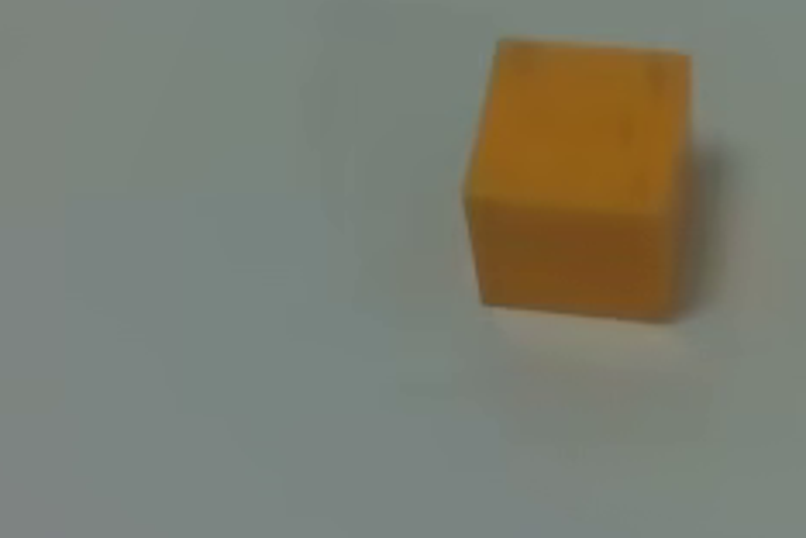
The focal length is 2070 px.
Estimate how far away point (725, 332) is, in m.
0.41
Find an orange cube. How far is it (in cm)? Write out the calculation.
Location: (580, 170)
Edge pixels: (567, 311), (589, 46)
Size in the image = √((589 − 567)² + (311 − 46)²) = 266 px
True size ≈ 5.2 cm
Depth = focal length × true size / size in the image = 2070 × 5.2 / 266 = 40.5 cm
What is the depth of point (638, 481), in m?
0.39
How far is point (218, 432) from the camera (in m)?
0.41
